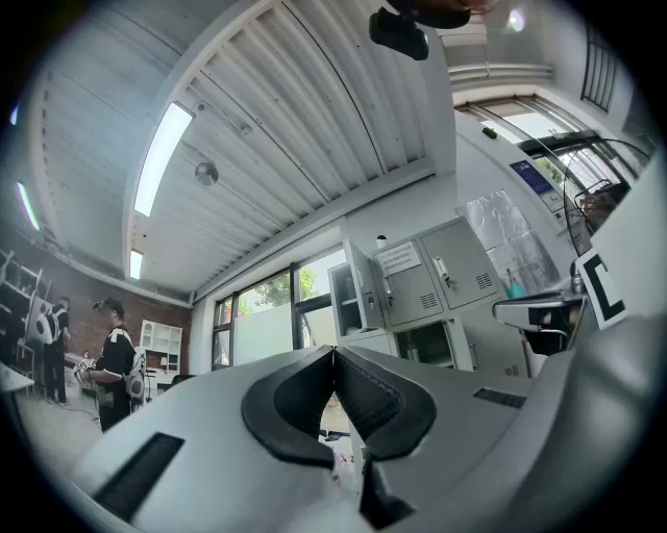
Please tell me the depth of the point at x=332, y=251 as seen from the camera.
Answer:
Approx. 2.16 m
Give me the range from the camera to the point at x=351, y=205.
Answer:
Approx. 1.71 m
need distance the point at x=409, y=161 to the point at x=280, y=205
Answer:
Approx. 1.56 m
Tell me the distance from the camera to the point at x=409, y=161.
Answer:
Approx. 1.45 m
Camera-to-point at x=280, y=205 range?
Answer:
Approx. 1.77 m
